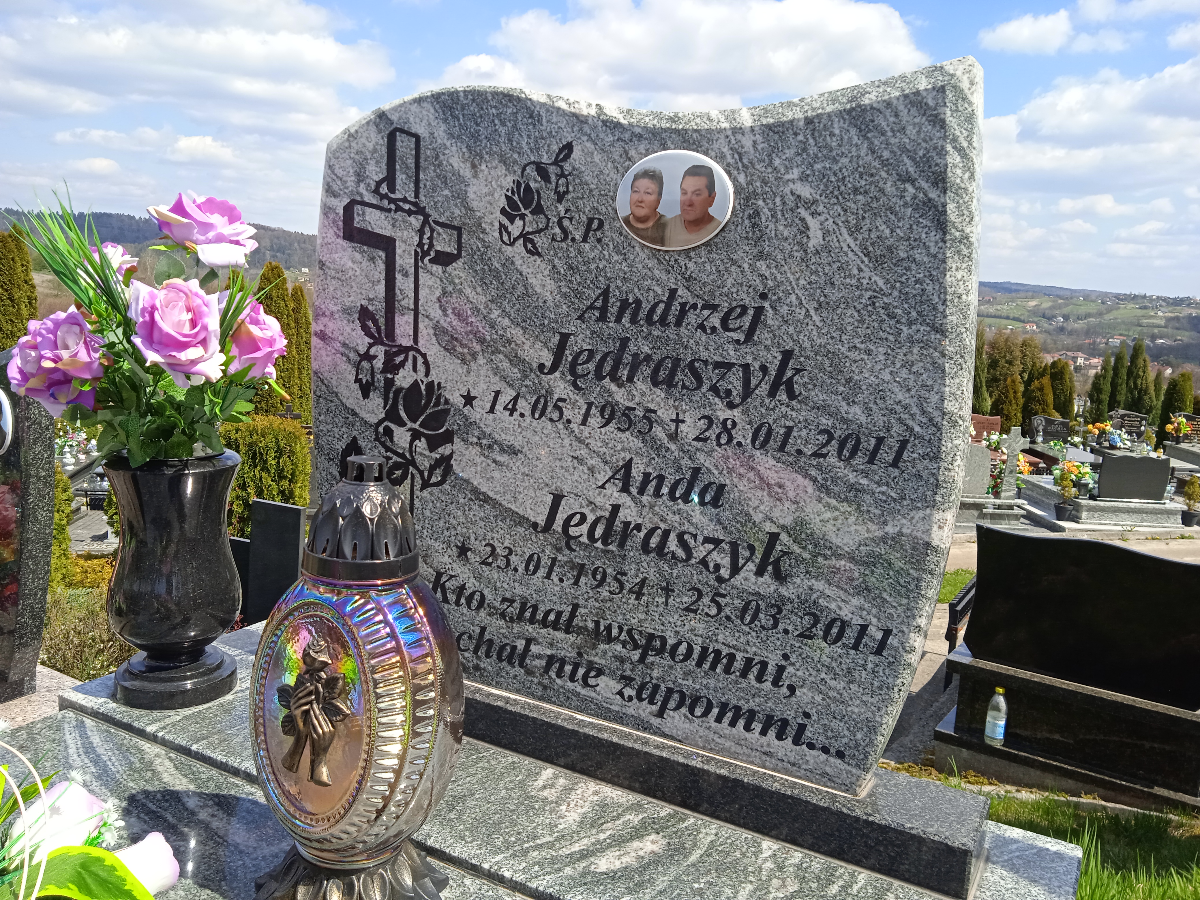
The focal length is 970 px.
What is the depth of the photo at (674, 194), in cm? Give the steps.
Opposite edges: (616, 200), (733, 200)
True size ~ 12.6 cm
Apparent size = 733 - 616 = 117 px
Distance = focal length * true size / apparent size = 970 * 12.6 / 117 = 104.5 cm
